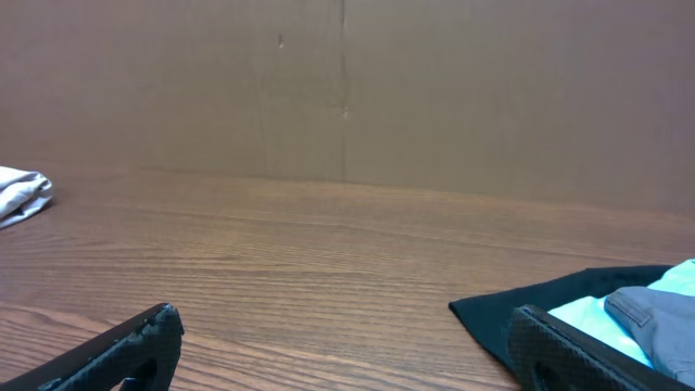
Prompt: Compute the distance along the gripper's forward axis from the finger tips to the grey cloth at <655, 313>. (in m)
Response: About 0.160 m.

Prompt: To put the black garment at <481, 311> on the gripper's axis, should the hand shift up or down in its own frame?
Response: Down.

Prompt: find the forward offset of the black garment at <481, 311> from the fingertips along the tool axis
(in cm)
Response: About 20.2 cm.

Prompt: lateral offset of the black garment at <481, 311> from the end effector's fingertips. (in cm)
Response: 13.7 cm to the right.

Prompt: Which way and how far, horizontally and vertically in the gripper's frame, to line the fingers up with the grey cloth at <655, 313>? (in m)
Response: 0.265 m to the right, 0.146 m down.

